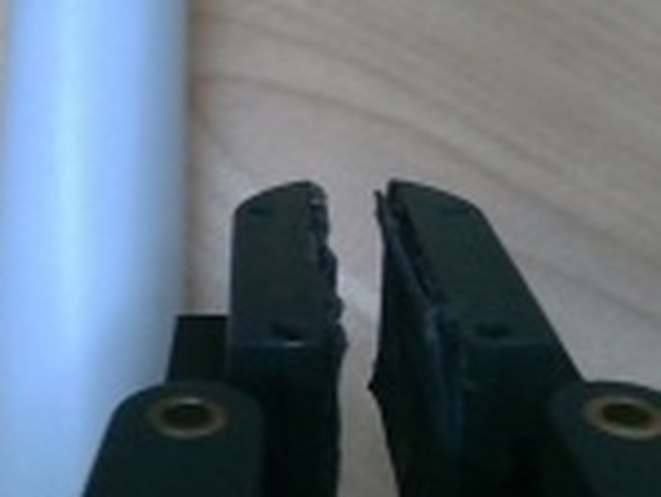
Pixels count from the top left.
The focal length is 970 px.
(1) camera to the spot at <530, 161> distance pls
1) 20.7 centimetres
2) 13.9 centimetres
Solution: 2
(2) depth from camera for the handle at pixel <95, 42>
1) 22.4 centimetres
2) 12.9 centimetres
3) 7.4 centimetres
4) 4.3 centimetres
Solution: 2
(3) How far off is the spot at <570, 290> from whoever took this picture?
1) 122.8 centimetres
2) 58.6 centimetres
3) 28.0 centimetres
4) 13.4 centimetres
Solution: 4
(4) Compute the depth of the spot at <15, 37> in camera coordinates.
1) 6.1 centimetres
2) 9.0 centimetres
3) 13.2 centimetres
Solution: 3
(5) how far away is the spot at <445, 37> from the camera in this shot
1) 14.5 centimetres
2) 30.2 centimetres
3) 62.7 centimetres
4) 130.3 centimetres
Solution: 1
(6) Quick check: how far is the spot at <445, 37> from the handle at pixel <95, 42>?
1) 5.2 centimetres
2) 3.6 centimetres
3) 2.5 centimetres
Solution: 1
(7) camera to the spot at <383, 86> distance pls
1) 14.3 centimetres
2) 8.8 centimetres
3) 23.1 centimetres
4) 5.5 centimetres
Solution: 1
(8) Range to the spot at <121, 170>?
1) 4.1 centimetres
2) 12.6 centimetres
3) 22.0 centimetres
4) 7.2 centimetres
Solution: 2
